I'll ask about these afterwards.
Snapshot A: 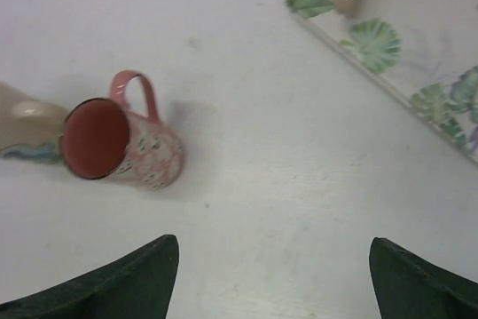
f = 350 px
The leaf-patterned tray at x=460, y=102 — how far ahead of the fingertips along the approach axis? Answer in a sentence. The leaf-patterned tray at x=460, y=102 lies ahead of the gripper tips, along the gripper axis, by 25.3 centimetres.
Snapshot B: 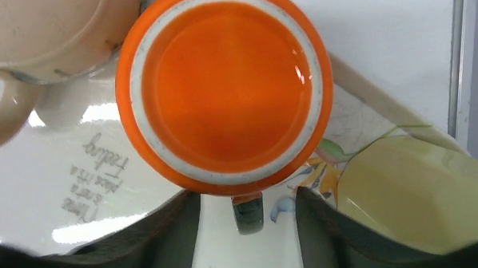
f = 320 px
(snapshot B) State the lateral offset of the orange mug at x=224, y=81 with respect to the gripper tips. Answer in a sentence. The side-to-side move that centers the gripper on the orange mug at x=224, y=81 is 0.7 centimetres left.
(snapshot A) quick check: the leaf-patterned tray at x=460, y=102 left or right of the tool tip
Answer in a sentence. In the photo, the leaf-patterned tray at x=460, y=102 is found to the right of the gripper.
